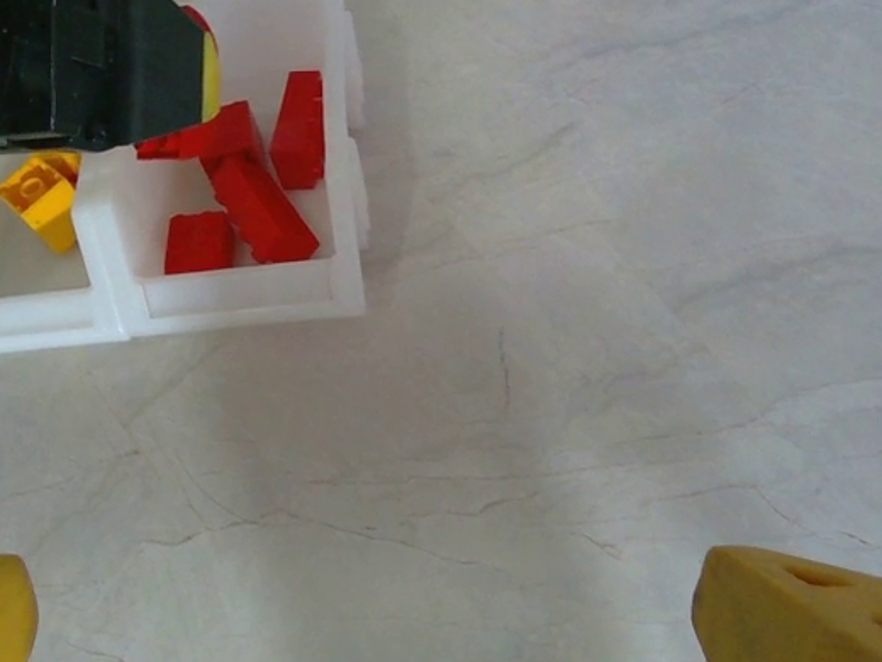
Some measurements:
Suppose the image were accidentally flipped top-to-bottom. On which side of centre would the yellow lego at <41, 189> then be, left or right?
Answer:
left
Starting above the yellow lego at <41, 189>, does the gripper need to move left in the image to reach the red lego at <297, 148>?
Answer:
no
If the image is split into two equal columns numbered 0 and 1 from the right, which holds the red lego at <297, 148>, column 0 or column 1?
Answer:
column 1
